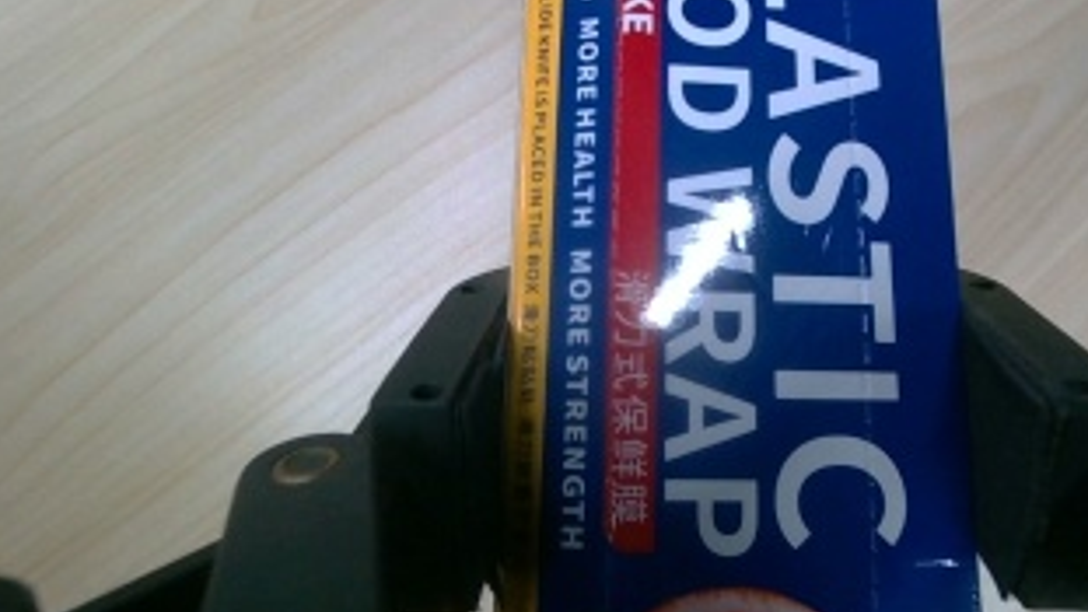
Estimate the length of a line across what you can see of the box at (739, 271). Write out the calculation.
Actual span ≈ 5.2 cm
Edges: (516, 271), (953, 271)
Apparent span = 953 - 516 = 437 px
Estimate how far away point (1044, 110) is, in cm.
26.7
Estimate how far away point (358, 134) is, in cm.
24.0
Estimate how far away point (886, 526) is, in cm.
8.3
